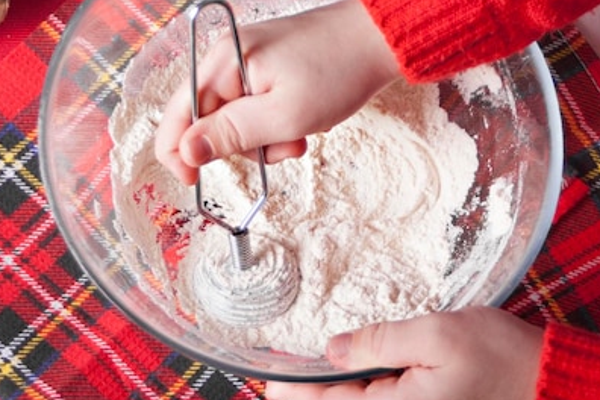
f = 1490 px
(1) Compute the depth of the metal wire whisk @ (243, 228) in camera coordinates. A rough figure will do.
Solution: 59 cm
